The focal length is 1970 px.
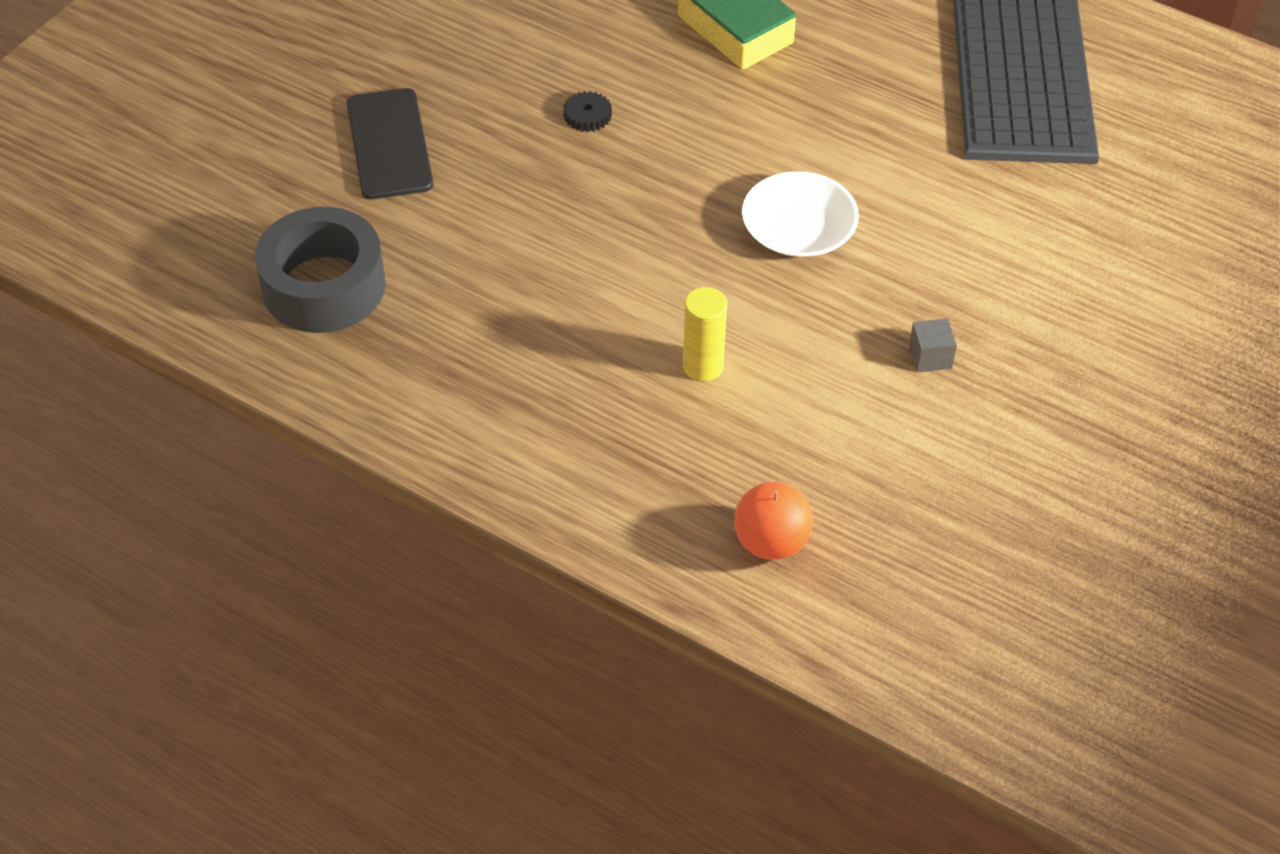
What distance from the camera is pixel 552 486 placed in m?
1.71

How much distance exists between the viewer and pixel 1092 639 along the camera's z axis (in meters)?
1.61

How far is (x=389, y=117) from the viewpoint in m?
1.98

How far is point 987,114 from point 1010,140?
0.04 m

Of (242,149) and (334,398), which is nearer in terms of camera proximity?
(334,398)

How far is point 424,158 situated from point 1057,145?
0.62 meters

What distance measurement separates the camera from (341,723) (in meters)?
2.34

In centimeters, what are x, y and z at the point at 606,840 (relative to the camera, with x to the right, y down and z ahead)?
(-3.8, 47.0, 224.5)

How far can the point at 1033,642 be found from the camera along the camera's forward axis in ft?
5.29

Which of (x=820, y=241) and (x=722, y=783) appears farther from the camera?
(x=722, y=783)

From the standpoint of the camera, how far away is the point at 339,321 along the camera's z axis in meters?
1.80

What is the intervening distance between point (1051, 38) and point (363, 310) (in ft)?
2.54

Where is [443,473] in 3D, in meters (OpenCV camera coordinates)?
(-0.171, 0.040, 1.714)

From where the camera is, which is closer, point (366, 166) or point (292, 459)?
point (366, 166)

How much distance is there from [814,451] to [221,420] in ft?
3.72

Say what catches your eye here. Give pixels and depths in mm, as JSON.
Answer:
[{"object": "bowl", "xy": [800, 214], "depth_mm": 1901}, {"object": "phone", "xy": [389, 143], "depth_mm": 1953}]

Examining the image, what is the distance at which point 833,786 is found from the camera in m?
2.29

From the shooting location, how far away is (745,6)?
203.3cm
